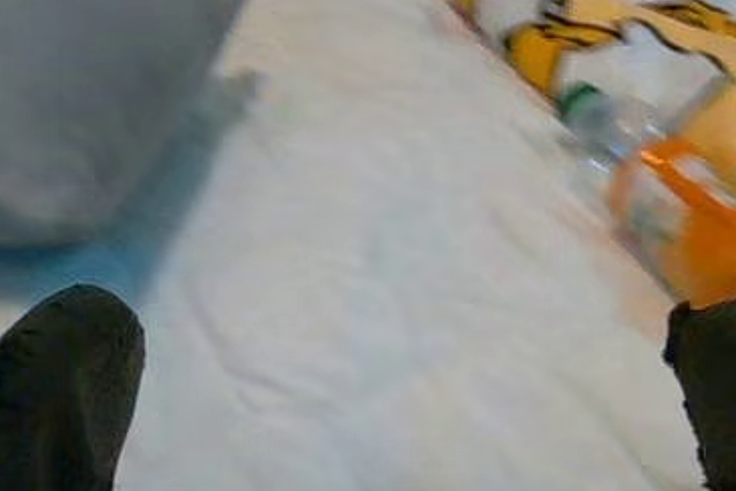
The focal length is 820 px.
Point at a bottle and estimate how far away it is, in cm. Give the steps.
Position in the image: (710, 242)
Endpoints: (636, 257), (711, 165)
Span in the image = √((711 − 636)² + (257 − 165)²) = 119 px
Real span ≈ 5.4 cm
Depth = focal length × real span / span in the image = 820 × 5.4 / 119 = 37.2 cm
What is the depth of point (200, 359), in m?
0.362
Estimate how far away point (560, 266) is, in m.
0.399
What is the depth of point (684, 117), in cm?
42.2
